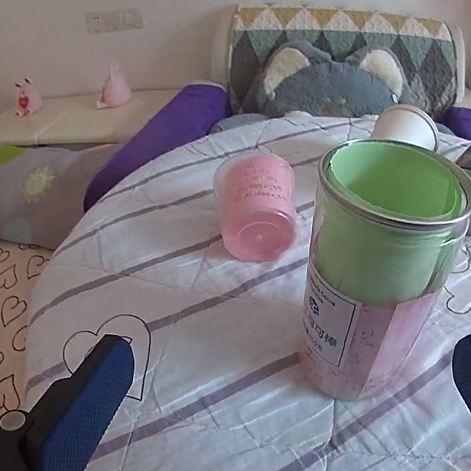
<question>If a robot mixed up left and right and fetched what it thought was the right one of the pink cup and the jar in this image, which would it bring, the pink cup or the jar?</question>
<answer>the pink cup</answer>
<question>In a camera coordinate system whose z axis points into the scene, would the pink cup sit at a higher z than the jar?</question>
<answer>yes</answer>
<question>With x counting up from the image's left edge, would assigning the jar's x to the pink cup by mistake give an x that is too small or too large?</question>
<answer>too large</answer>
